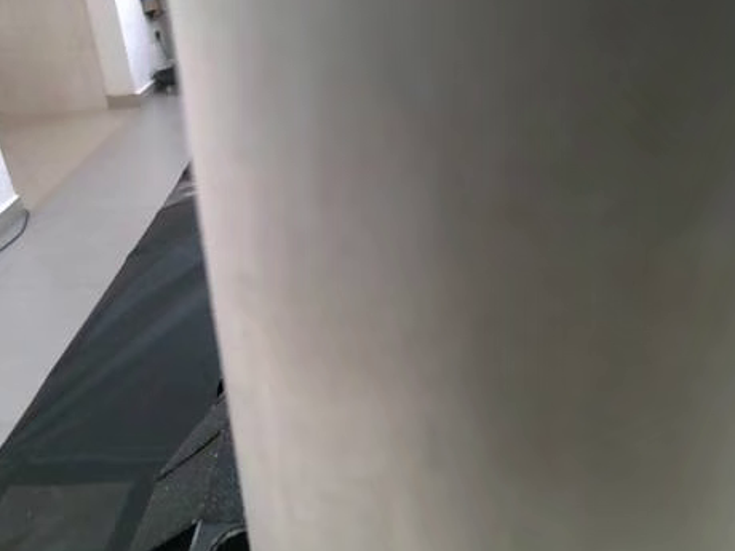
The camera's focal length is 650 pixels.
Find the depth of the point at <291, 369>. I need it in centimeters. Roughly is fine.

Somewhere near 5 centimeters.

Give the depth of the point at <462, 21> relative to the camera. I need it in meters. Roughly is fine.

That's 0.04 meters.

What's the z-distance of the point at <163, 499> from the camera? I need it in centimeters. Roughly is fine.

About 7 centimeters.

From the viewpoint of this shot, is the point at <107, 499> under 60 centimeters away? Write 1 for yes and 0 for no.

1

